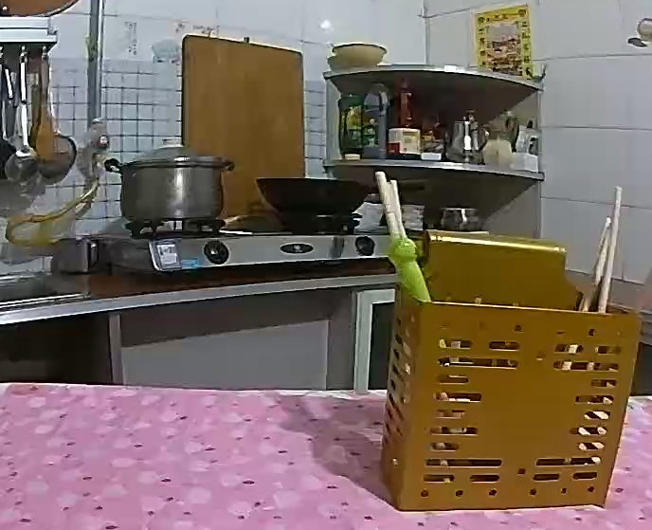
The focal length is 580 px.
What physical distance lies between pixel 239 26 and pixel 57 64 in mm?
603

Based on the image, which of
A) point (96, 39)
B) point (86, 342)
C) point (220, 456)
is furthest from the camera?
point (96, 39)

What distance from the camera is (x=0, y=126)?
1287 millimetres

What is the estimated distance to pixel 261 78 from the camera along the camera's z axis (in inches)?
71.09

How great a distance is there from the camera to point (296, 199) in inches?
60.16

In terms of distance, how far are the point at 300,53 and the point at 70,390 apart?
5.411ft

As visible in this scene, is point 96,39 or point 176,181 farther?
point 96,39

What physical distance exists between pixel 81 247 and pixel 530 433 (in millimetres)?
1300

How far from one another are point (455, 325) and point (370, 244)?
3.805 feet

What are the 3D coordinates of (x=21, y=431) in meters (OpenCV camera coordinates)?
(-0.236, 0.123, 0.396)

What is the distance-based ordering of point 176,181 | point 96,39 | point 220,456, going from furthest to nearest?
point 96,39 > point 176,181 > point 220,456

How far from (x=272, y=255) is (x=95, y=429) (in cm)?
89.7

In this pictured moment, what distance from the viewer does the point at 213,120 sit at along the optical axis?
1.716 meters

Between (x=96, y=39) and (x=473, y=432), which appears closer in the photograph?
(x=473, y=432)

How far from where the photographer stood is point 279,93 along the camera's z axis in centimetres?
185.2

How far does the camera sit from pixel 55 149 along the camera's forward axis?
1.374 m

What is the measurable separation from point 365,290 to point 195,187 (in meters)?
0.461

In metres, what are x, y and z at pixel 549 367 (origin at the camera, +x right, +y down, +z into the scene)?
(0.135, 0.056, 0.330)

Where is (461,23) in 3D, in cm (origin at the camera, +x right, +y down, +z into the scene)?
(54.8, -97.1, 214.9)

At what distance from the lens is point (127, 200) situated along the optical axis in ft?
4.195

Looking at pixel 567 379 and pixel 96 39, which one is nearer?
pixel 567 379

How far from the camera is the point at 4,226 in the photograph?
1328 millimetres

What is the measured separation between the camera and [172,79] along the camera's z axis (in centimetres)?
164.1
